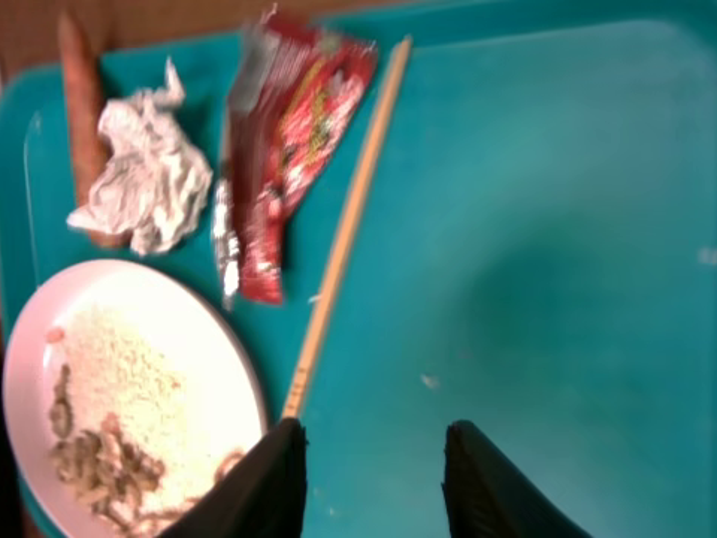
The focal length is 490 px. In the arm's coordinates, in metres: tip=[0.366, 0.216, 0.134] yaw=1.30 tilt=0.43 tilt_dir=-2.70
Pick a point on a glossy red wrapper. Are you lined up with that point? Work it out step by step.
Glossy red wrapper: at (306, 72)
Where the gripper would land: (460, 309)
Offset right in the image ≈ -0.065 m
Offset up in the image ≈ 0.107 m
Image right, in the arm's axes = (cos(yaw), sin(yaw)) = (cos(1.30), sin(1.30)) = (0.267, 0.964)
Image up, in the arm's axes = (-sin(yaw), cos(yaw)) = (-0.964, 0.267)
Move = offset right × image right + offset up × image up = -0.065 × (0.267, 0.964) + 0.107 × (-0.964, 0.267) = (-0.121, -0.034) m
Target = tip + move = (0.366, 0.216) + (-0.121, -0.034) = (0.245, 0.182) m
Distance to move = √((-0.121)² + (-0.034)²) = 0.126 m
Lined up (within 0.02 m)? 0.126 ≥ 0.02, so no
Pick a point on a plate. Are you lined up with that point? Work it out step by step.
Plate: at (111, 284)
Where the gripper would land: (460, 309)
Offset right in the image ≈ -0.199 m
Offset up in the image ≈ 0.004 m
Image right, in the arm's axes = (cos(yaw), sin(yaw)) = (cos(1.30), sin(1.30)) = (0.267, 0.964)
Image up, in the arm's axes = (-sin(yaw), cos(yaw)) = (-0.964, 0.267)
Move = offset right × image right + offset up × image up = -0.199 × (0.267, 0.964) + 0.004 × (-0.964, 0.267) = (-0.057, -0.191) m
Target = tip + move = (0.366, 0.216) + (-0.057, -0.191) = (0.309, 0.025) m
Distance to move = √((-0.057)² + (-0.191)²) = 0.199 m
Lined up (within 0.02 m)? 0.199 ≥ 0.02, so no
